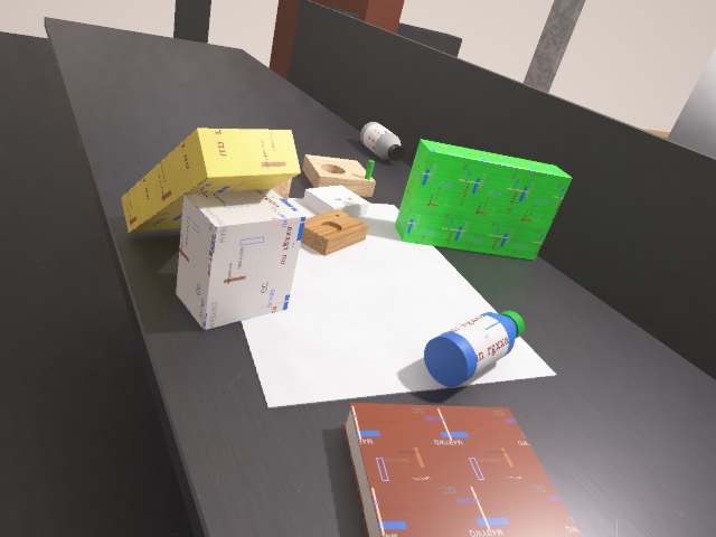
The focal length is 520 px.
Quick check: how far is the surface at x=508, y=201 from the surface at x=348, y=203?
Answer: 220 mm
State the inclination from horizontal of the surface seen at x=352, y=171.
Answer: 0°
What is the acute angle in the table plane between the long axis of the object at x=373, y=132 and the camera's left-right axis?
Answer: 64°
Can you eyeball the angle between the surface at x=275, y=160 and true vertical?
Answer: 39°
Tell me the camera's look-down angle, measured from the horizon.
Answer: 28°
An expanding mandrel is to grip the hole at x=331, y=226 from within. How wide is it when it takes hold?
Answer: 27 mm
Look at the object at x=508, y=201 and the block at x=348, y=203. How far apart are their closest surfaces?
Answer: 46 mm
